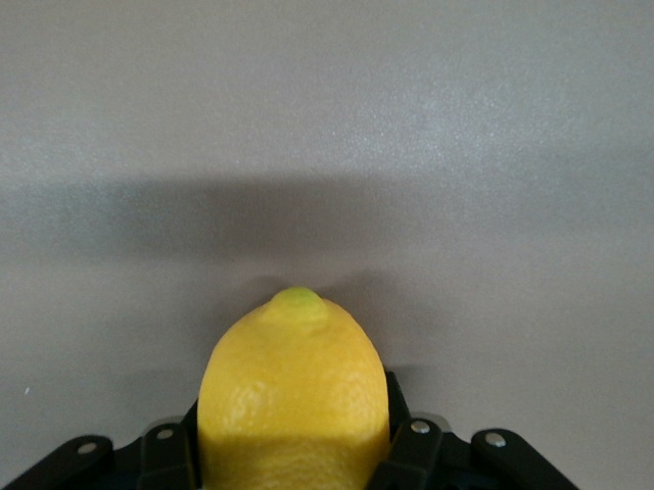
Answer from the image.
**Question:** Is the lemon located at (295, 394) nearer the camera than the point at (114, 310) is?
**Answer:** Yes

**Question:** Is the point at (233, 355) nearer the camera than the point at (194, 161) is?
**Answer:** Yes

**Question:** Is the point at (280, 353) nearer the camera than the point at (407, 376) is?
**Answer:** Yes

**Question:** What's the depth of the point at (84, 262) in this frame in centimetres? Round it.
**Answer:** 15

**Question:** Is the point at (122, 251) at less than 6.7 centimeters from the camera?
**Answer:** No

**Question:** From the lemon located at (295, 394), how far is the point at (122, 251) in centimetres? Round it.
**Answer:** 9

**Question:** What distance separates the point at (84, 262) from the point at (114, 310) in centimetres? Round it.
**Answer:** 2

